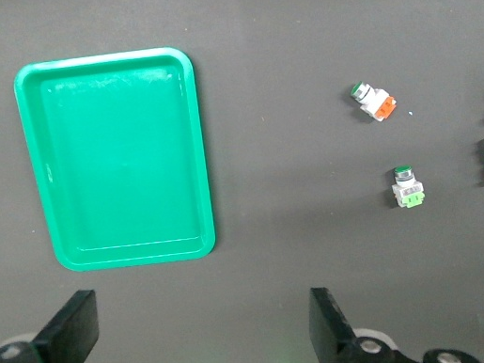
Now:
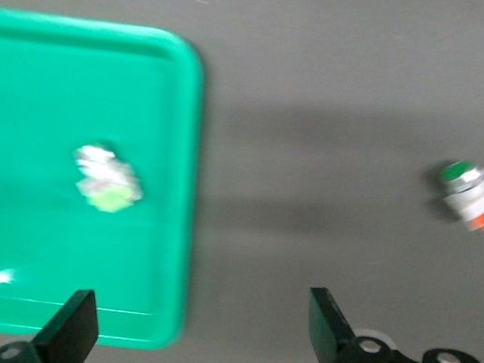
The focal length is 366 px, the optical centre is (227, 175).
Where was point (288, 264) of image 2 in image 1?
[275, 178]
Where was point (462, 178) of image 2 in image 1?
[358, 91]
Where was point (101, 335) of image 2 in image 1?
[166, 255]
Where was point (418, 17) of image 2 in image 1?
[305, 8]
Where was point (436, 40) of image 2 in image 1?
[319, 18]
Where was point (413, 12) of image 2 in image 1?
[301, 6]
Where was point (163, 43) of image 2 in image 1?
[169, 55]
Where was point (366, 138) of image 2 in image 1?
[298, 83]
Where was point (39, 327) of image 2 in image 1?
[125, 260]
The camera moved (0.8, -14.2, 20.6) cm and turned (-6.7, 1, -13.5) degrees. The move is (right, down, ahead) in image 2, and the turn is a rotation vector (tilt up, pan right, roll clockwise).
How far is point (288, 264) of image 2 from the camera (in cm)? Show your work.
Same point in image 1: (275, 178)
Lens distortion: small
Without the rotation = (275, 178) rotated by (6.7, -1, 13.5) degrees = (272, 146)
Disparity in y = 146 − 264 = -118 px
Pixels from centre = 146 − 175 = -29 px
Depth = (focal length × move down − pixels from centre × move ahead) / disparity = (366 × (-14.2) − (-29) × 20.6) / (-118) = (-5197.2 − (-597.4)) / (-118) = -4599.8 / (-118) = 39.0 cm
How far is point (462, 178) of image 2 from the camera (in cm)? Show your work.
Same point in image 1: (358, 91)
Lens distortion: small
Without the rotation = (358, 91) rotated by (6.7, -1, 13.5) degrees = (376, 79)
Disparity in y = 79 − 178 = -99 px
Pixels from centre = 79 − 175 = -96 px
Depth = (focal length × move down − pixels from centre × move ahead) / disparity = (366 × (-14.2) − (-96) × 20.6) / (-99) = (-5197.2 − (-1977.6)) / (-99) = -3219.6 / (-99) = 32.5 cm
